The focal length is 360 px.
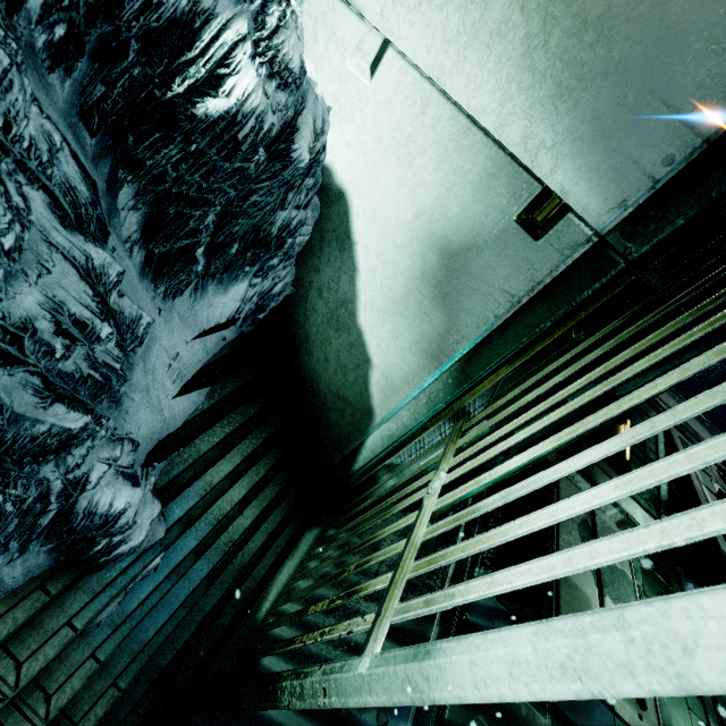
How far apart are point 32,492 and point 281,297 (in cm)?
144

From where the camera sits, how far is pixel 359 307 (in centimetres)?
209

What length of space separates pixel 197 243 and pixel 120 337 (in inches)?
16.6

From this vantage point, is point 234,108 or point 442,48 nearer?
point 234,108

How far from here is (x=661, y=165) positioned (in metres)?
1.30

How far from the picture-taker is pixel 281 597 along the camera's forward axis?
2.42 m

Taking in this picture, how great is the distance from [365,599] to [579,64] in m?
3.25

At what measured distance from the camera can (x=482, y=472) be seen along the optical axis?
89.4 inches

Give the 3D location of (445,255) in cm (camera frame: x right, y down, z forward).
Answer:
(40, -52, 176)

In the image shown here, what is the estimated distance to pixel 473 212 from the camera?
5.34 ft

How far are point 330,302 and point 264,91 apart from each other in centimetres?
121

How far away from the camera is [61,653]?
1425 millimetres

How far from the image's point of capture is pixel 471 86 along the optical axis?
4.72 feet

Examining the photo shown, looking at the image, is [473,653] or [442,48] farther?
[442,48]

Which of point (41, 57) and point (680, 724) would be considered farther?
point (680, 724)

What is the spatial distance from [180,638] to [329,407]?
147cm

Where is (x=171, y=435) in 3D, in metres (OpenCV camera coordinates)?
(-0.90, 0.34, 1.71)

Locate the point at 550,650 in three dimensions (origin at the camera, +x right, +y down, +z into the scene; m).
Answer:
(0.34, 0.52, 0.66)

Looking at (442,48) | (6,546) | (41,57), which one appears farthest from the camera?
(442,48)

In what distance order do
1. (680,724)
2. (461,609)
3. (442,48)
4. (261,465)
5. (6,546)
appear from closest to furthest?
1. (6,546)
2. (442,48)
3. (261,465)
4. (461,609)
5. (680,724)

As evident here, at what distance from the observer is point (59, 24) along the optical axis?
713 millimetres

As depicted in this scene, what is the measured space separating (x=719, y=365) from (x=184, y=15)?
15699 mm

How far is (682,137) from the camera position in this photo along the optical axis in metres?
1.25
